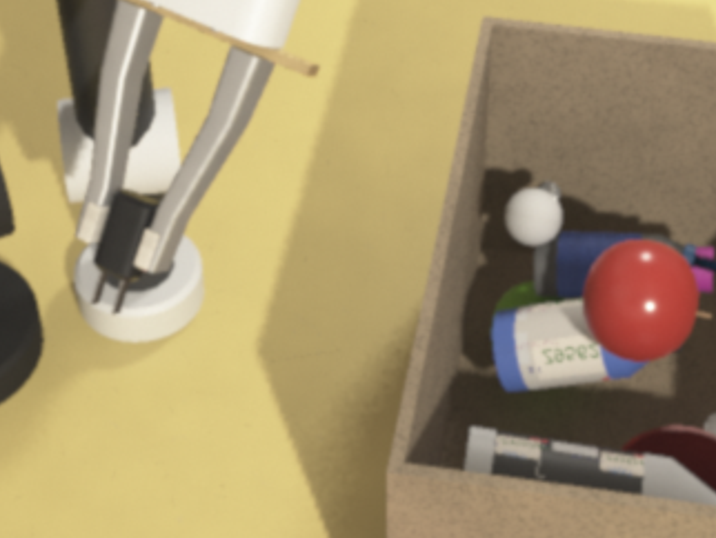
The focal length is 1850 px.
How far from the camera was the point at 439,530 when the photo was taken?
3.295 feet

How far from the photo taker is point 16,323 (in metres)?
1.293

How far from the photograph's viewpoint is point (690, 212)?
4.312 feet

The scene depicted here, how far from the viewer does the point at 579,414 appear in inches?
50.12

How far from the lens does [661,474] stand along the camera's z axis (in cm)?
106.3

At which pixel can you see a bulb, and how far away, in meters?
[534, 214], 1.202 meters

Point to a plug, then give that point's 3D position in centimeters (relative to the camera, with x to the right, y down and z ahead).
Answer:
(123,241), at (-11.4, -1.4, 90.1)

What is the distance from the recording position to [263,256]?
54.37 inches

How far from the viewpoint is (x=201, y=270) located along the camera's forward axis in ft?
4.364
